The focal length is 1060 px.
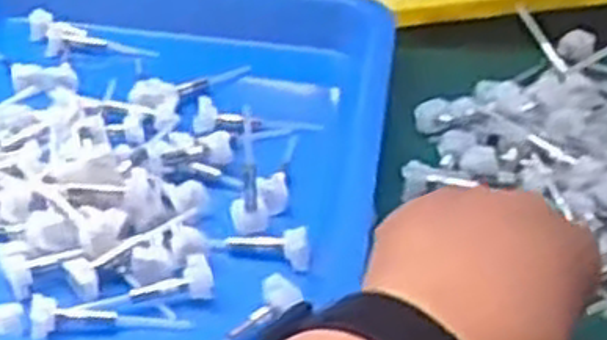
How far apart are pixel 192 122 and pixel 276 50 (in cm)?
10.0

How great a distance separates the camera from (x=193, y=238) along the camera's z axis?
18.37 inches

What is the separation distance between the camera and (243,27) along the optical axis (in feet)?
2.08

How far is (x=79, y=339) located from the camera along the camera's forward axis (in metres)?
0.42

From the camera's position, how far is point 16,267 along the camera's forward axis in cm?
43.8

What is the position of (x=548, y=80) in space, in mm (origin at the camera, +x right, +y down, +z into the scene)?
(121, -44, 556)

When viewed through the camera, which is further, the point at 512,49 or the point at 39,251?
the point at 512,49

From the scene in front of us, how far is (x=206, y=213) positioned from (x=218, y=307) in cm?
6.4

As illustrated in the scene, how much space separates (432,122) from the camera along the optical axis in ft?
1.83

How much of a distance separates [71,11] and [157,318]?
10.62 inches

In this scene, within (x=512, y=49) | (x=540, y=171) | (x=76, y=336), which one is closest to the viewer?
(x=76, y=336)

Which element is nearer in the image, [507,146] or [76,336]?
[76,336]

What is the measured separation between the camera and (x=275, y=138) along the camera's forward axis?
0.56 metres

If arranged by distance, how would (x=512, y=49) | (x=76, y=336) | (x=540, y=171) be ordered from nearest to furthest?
1. (x=76, y=336)
2. (x=540, y=171)
3. (x=512, y=49)

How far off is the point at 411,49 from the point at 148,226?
237 millimetres

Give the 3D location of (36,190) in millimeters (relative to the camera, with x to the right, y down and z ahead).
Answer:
(-121, 9, 471)

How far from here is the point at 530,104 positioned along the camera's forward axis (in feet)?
1.79

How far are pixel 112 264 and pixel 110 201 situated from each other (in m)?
0.03

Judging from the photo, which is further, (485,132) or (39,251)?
(485,132)

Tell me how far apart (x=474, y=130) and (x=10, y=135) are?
231mm

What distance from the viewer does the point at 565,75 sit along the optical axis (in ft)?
1.83

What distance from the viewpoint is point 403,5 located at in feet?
2.17

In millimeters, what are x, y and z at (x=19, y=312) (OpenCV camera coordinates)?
(-116, 59, 422)
